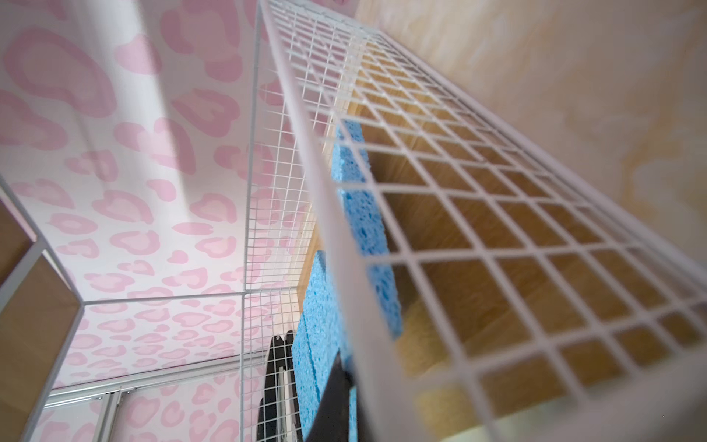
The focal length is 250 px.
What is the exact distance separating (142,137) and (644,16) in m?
0.383

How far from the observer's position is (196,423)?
0.703 meters

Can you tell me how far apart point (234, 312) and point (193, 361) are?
29.6 centimetres

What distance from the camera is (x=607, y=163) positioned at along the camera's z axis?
0.067 m

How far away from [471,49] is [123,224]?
18.09 inches

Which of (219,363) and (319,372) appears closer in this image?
(319,372)

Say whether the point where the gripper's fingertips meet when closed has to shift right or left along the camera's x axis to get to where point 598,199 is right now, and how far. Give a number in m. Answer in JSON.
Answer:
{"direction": "right", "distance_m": 0.069}

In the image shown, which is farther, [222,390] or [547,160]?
[222,390]

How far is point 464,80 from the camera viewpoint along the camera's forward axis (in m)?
0.110

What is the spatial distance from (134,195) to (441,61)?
39.3cm

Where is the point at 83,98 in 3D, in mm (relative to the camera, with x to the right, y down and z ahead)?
(-263, -114, 242)

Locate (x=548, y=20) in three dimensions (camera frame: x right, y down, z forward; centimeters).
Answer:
(6.4, -6.2, 8.1)

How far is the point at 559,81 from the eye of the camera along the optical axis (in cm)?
7.8

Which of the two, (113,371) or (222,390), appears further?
(222,390)

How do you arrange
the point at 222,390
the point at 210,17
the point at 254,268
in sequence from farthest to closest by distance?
the point at 222,390
the point at 254,268
the point at 210,17

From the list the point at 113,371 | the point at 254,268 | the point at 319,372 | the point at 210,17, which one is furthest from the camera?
the point at 113,371

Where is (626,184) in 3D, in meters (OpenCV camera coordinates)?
(0.071, -0.009, 0.064)

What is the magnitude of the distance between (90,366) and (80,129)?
0.654m

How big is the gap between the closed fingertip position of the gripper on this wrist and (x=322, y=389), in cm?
12.3

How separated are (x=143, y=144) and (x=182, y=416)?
767 mm

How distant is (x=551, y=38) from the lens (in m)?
0.080

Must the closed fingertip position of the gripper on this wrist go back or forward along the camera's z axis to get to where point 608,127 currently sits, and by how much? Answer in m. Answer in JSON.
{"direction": "back", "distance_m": 0.027}

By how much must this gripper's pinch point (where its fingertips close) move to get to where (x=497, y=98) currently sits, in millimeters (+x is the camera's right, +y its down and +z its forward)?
(58, -96, 2)

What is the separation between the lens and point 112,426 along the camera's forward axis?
631 mm

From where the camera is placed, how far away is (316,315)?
21.3cm

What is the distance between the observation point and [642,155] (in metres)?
0.062

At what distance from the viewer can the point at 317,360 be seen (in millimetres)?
202
